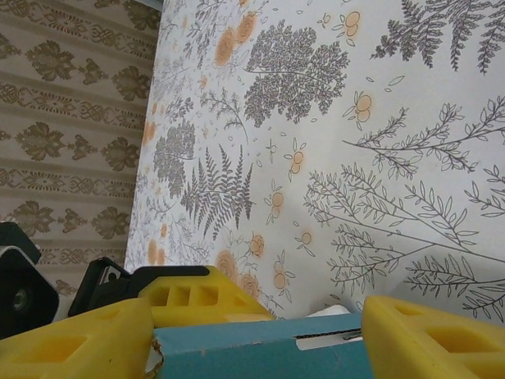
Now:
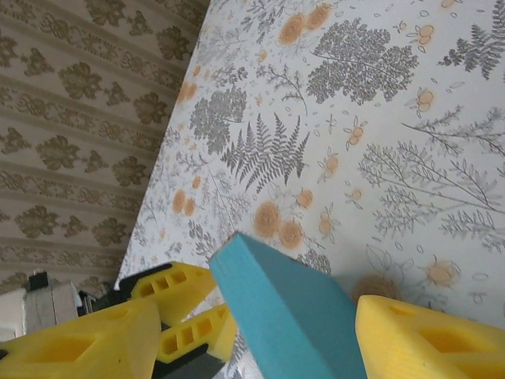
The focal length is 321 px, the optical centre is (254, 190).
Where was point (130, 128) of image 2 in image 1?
[103, 178]
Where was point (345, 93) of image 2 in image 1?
[280, 112]
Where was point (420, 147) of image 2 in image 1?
[366, 169]
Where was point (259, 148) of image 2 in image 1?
[210, 187]
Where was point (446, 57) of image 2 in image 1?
[378, 47]
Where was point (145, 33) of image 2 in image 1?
[100, 79]
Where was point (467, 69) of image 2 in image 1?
[405, 57]
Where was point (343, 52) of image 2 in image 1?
[272, 62]
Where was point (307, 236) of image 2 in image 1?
[264, 293]
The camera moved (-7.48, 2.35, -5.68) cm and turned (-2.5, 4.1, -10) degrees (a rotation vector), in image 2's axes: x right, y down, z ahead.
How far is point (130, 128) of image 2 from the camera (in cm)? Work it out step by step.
Match in image 1: (103, 178)
Lens distortion: small
Corrected for the turn = (103, 178) rotated by (2.5, -4.1, 10) degrees = (79, 134)
Disparity in x = 79 − 130 = -51 px
Pixels from centre = 79 − 254 = -175 px
Depth = (focal length × move right − pixels from centre × move ahead) ÷ disparity = (321 × (-7.48) − (-175) × (-5.68)) ÷ (-51) = (-2401.08 − 994) ÷ (-51) = -3395.08 ÷ (-51) = 66.6 cm
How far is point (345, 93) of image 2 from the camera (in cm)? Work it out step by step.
Match in image 1: (280, 112)
Lens distortion: small
Corrected for the turn = (280, 112) rotated by (2.5, -4.1, 10) degrees = (272, 101)
Disparity in x = 272 − 345 = -73 px
Pixels from centre = 272 − 254 = 18 px
Depth = (focal length × move right − pixels from centre × move ahead) ÷ disparity = (321 × (-7.48) − 18 × (-5.68)) ÷ (-73) = (-2401.08 − (-102.24)) ÷ (-73) = -2298.84 ÷ (-73) = 31.5 cm
